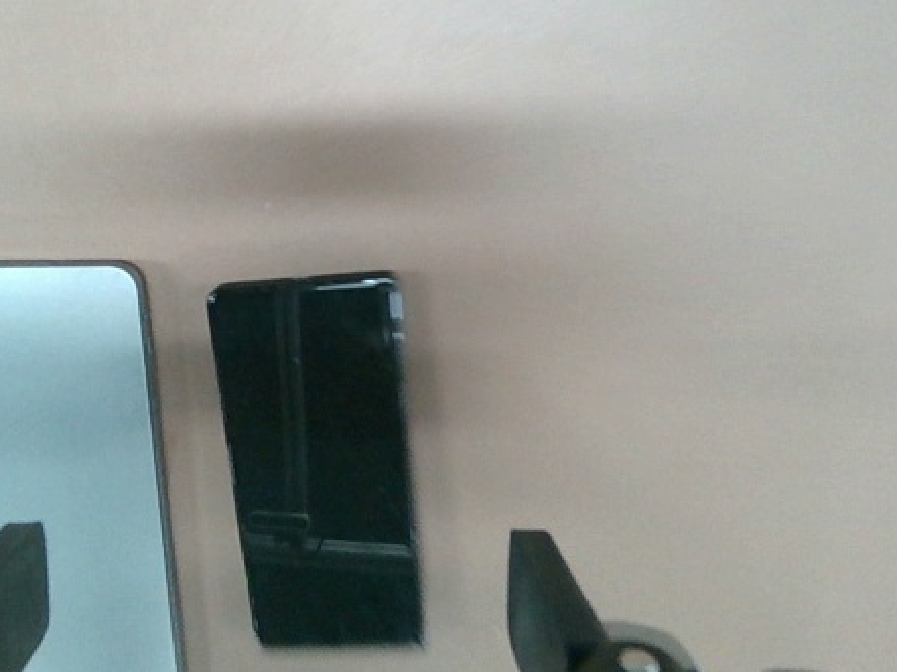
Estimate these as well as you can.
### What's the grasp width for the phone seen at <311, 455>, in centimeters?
6.9

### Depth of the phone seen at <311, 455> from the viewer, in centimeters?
30.4

